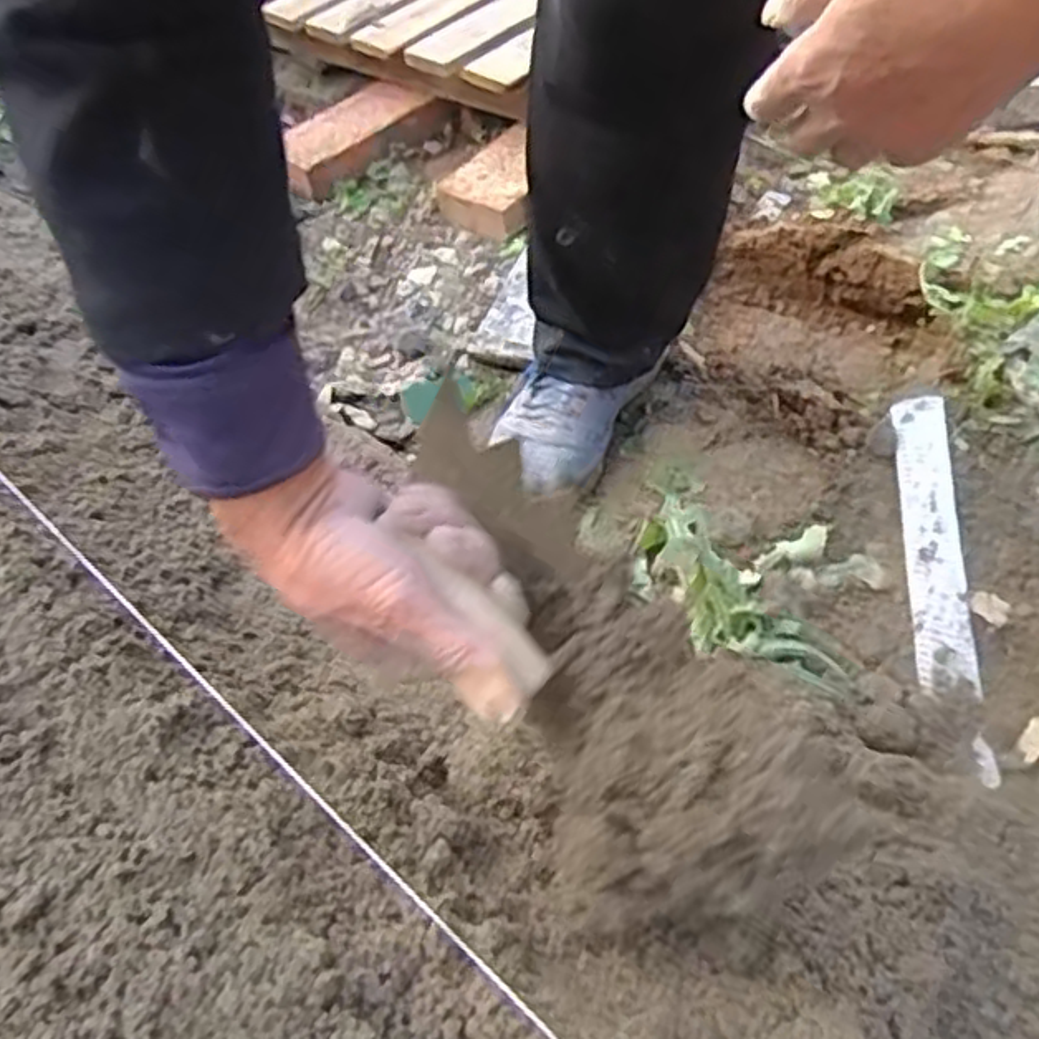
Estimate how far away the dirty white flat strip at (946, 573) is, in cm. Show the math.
Edges: (909, 397), (964, 769)
Actual size ≈ 29.4 cm
Apparent size = √((964 - 909)² + (769 - 397)²) = 376 px
Focal length ≈ 950 px
Depth = focal length × actual size / apparent size = 950 × 29.4 / 376 = 74.3 cm
